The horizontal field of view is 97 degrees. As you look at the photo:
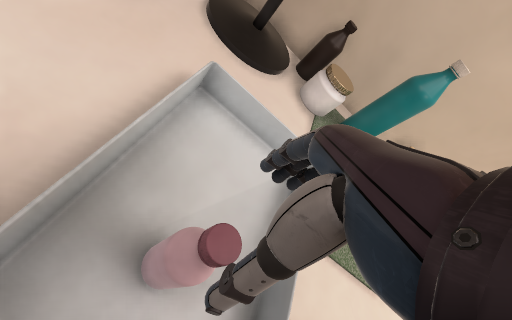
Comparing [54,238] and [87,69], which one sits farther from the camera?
[87,69]

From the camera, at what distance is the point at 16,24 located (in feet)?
0.830

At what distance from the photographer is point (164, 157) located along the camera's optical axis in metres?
0.285

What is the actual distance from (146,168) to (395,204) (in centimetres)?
26.7

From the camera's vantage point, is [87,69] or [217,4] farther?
[217,4]

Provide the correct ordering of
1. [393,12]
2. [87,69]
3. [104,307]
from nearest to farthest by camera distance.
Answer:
[104,307], [87,69], [393,12]

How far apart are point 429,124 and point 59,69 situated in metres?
0.869

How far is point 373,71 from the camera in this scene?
64.4cm

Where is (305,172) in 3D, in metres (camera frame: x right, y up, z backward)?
(0.039, -0.010, -0.176)

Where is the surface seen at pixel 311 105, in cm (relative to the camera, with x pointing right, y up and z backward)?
(13.8, 13.6, -56.2)

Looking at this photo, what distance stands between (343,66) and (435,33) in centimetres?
21.5

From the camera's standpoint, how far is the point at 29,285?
174mm

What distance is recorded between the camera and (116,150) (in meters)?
0.227

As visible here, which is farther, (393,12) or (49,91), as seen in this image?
(393,12)

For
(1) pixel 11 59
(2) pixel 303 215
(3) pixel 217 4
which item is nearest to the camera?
(2) pixel 303 215

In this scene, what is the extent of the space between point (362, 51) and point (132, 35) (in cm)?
56.7

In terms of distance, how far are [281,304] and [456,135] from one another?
30.05 inches

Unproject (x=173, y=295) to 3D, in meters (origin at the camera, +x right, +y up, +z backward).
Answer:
(-0.083, -0.136, -0.227)

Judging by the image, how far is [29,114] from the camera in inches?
8.81

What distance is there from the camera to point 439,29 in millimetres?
539

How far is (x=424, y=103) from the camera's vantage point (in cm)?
48.2

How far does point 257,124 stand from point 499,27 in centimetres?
60.0

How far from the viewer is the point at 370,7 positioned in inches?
21.83
